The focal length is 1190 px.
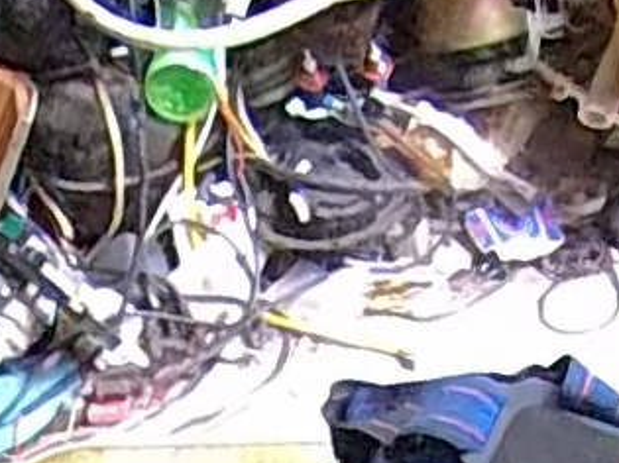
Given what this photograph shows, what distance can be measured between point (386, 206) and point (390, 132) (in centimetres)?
8.2

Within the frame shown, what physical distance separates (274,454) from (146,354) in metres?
0.74

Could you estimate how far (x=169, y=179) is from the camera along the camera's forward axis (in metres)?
1.18

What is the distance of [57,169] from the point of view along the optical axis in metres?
1.18

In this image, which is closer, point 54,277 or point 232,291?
point 54,277

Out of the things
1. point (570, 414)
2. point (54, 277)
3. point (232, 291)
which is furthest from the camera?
point (232, 291)

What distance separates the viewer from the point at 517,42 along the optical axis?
116.8 cm

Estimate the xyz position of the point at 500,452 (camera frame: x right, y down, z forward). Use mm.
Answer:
(49, 57, 304)

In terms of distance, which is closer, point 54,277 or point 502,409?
point 502,409

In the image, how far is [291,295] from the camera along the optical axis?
1.16 m

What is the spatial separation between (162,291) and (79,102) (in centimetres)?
19.9

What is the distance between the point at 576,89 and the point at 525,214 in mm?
137

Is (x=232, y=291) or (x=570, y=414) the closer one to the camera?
(x=570, y=414)

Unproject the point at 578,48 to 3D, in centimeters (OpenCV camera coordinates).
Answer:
(26.5, -18.1, 115.8)

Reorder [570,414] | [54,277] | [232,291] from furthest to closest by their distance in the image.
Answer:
[232,291], [54,277], [570,414]

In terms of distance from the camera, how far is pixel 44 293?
1.09 meters

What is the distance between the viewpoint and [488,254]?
47.03 inches

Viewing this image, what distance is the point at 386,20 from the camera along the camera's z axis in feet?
3.78

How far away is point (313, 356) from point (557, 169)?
0.32 meters

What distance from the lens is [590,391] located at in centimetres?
30.5

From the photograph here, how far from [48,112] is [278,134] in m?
0.23

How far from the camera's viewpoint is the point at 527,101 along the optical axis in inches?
46.63

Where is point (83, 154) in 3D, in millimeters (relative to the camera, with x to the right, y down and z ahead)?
(-221, -76, 1166)
